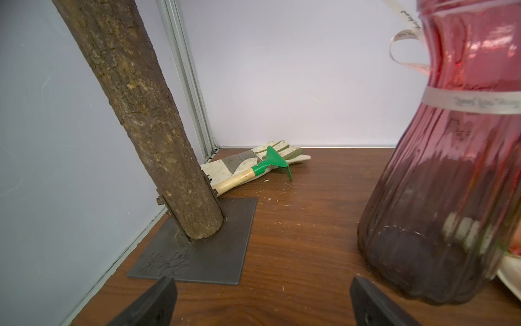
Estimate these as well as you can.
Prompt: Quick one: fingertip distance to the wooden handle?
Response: 25.8 cm

